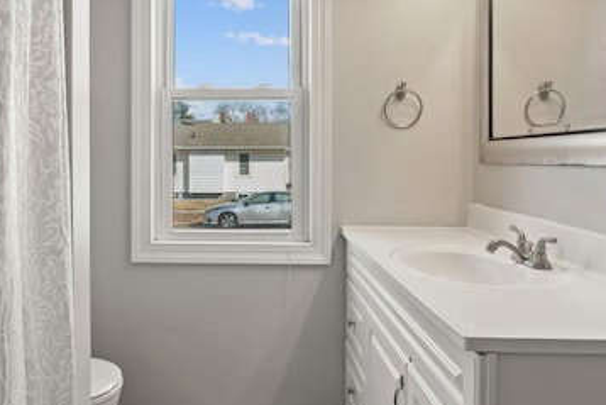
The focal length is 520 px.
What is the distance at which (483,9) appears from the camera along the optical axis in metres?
2.19

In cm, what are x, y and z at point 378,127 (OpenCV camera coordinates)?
(31, -32, 226)

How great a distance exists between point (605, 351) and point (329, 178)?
1378mm

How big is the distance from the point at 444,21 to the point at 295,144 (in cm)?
81

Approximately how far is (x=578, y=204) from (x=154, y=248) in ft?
5.11

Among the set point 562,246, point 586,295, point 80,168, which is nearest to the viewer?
point 80,168

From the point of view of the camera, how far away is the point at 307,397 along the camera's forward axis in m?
2.31

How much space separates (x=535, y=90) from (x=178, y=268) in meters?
1.52

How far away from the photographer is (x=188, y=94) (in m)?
2.26

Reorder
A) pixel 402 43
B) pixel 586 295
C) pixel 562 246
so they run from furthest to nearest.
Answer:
pixel 402 43 → pixel 562 246 → pixel 586 295

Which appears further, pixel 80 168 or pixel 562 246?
pixel 562 246

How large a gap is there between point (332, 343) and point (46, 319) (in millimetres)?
1599

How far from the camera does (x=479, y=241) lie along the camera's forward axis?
2.02 meters

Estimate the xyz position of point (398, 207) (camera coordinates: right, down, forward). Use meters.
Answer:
(0.39, 0.02, 2.29)

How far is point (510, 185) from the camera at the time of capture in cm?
198

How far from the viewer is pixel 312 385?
7.58 ft

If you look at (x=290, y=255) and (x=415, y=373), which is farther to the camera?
(x=290, y=255)

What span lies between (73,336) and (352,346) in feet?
4.35

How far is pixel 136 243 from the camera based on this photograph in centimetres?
220

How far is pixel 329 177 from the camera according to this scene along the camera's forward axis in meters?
2.24

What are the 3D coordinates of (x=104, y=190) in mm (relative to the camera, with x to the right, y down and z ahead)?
(-862, -52, 2186)

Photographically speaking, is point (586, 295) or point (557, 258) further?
point (557, 258)

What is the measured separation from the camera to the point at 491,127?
214cm
